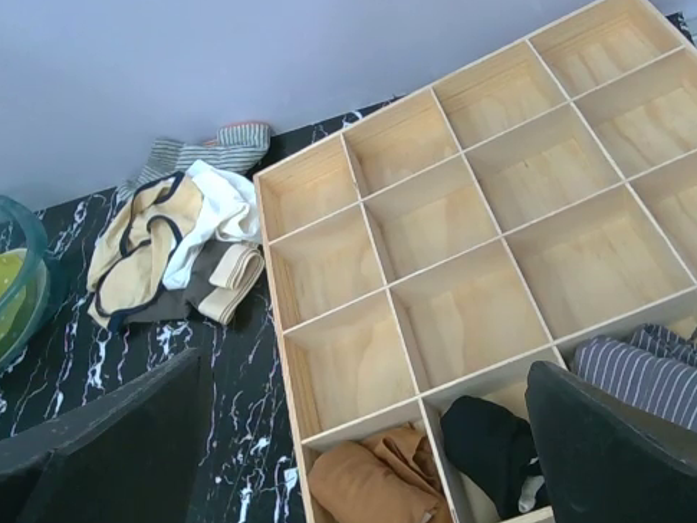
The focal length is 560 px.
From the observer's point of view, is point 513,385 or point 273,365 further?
point 273,365

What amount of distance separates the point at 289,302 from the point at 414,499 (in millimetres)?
245

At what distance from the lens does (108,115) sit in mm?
754

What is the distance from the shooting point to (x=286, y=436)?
1.721 feet

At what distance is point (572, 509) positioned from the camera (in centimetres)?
10.9

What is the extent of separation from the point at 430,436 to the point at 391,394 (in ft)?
0.281

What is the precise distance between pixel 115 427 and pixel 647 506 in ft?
0.284

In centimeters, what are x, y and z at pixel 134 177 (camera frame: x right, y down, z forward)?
(-31.6, -12.3, 85.2)

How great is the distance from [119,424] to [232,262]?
54.7 centimetres

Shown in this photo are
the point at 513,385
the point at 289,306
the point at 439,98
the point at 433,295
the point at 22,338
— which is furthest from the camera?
the point at 22,338

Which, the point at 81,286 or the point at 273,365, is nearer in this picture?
the point at 273,365

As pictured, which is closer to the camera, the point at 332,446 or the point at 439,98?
the point at 332,446

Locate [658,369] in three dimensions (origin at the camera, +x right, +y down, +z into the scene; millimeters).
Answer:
(208, 72, 363)

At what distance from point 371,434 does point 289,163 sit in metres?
0.331

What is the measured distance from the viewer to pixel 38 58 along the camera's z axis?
680mm

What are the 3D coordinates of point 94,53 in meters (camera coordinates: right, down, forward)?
(-0.293, -0.239, 0.673)

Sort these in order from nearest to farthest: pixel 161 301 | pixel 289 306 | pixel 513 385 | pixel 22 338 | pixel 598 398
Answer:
pixel 598 398
pixel 513 385
pixel 289 306
pixel 161 301
pixel 22 338

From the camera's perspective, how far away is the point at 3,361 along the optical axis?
741mm

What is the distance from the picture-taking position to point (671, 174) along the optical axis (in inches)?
18.48

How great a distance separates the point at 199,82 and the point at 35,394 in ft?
1.438

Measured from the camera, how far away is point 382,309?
52.7 cm

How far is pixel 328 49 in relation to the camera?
65.7 centimetres

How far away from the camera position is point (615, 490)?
0.090m
